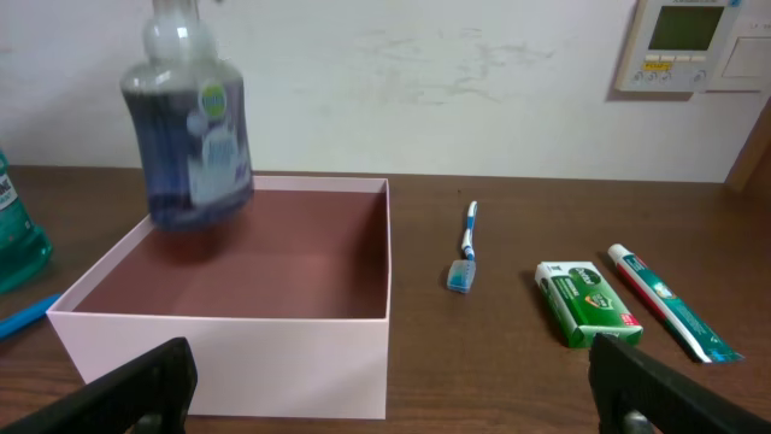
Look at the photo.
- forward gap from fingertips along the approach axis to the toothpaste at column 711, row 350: 166 mm
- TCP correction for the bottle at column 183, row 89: left: 125 mm, then up: 42 mm
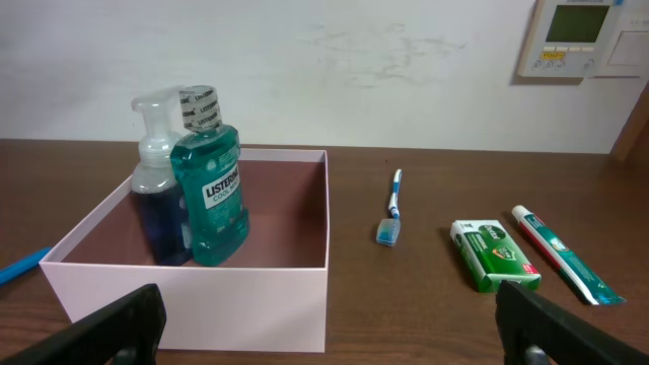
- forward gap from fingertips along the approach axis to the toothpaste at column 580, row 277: 183 mm
